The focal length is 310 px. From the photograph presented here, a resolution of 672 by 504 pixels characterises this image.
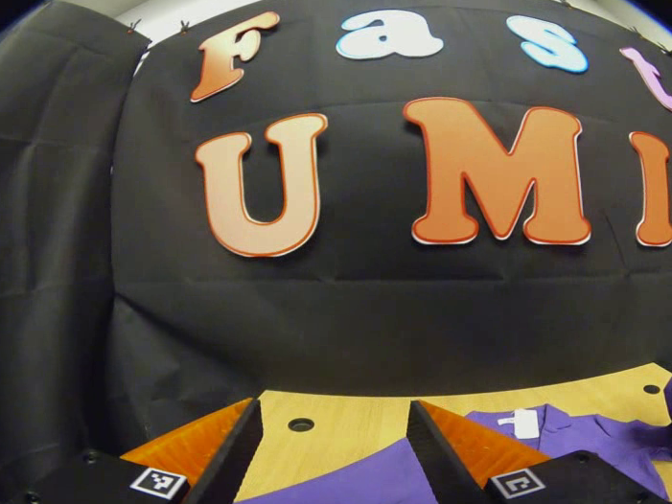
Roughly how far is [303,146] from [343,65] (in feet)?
0.85

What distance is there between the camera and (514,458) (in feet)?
0.24

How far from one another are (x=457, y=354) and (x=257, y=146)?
0.71m

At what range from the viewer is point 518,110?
1.616 feet

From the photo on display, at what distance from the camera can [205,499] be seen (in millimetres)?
57

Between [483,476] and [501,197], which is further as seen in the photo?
[501,197]

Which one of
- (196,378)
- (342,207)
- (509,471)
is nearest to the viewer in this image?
(509,471)

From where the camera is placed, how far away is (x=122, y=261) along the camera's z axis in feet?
2.53

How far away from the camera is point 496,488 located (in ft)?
0.18

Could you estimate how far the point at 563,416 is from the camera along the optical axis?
0.42m

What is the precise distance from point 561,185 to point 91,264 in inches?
46.77

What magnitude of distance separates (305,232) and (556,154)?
56.5cm

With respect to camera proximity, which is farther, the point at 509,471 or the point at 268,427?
the point at 268,427

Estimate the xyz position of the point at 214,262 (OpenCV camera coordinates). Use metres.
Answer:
(-0.299, 0.023, 0.714)

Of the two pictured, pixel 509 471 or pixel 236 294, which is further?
pixel 236 294

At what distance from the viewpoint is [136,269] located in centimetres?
76.5

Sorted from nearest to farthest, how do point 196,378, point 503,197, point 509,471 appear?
1. point 509,471
2. point 503,197
3. point 196,378

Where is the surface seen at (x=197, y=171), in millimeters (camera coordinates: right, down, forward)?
(-351, -245, 712)

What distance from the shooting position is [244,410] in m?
0.13

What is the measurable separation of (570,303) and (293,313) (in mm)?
637

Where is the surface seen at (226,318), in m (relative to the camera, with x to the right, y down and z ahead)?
(-0.274, 0.185, 0.716)

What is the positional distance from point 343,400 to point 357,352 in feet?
0.48

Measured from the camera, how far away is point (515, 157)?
0.50 m
